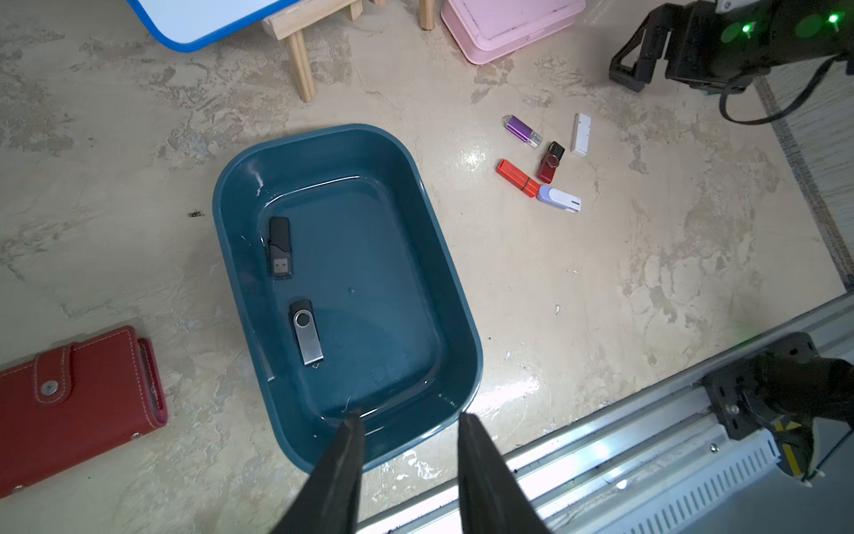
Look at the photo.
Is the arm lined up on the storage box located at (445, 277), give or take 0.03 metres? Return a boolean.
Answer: false
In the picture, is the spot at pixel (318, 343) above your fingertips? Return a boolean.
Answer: true
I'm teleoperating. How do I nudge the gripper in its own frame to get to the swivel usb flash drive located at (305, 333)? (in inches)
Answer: 3.8 inches to the left; 3.4 inches down; 5.8 inches forward
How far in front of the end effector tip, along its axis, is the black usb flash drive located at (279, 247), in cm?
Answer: ~18.9 centimetres
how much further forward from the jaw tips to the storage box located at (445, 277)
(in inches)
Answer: ~6.6 inches
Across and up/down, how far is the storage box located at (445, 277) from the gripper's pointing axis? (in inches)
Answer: 1.1 inches to the right; 1.8 inches down
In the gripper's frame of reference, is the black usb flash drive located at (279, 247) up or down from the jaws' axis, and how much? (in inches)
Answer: 1.1 inches down
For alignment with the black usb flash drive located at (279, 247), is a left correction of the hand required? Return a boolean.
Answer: true
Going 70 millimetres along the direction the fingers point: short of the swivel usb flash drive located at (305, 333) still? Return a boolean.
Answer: true
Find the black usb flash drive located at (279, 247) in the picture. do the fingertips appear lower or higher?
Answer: lower
